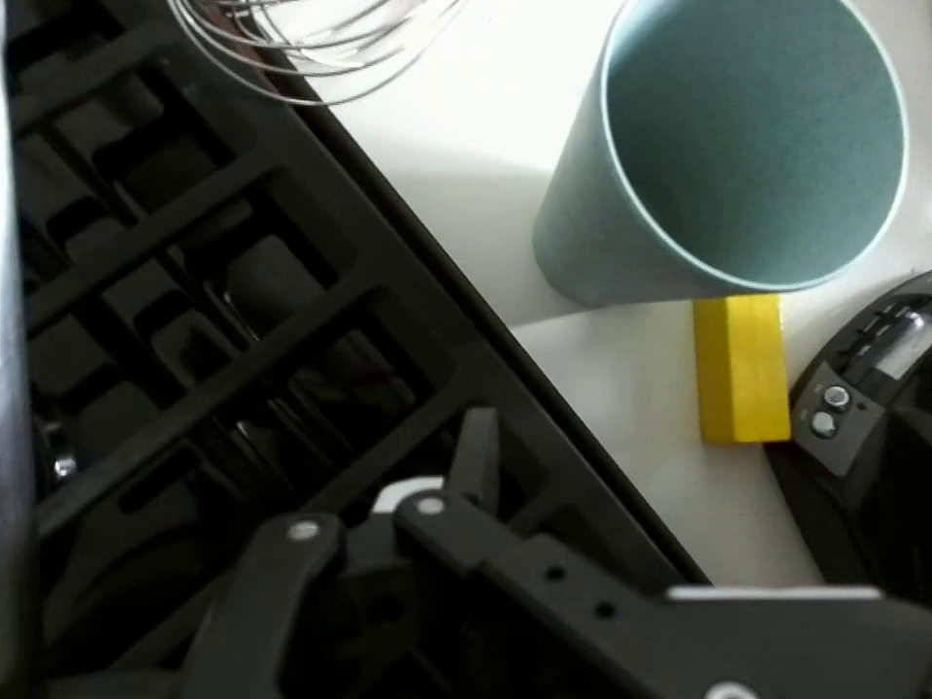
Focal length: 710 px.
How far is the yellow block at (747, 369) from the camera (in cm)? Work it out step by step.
Real size ≈ 3.7 cm
Edge pixels: (695, 372), (785, 367)
Size in pixels = √((785 − 695)² + (372 − 367)²) = 90 px
Depth = focal length × real size / size in pixels = 710 × 3.7 / 90 = 29.2 cm
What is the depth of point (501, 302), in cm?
29.2
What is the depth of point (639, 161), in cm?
26.2
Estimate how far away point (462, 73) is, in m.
0.29
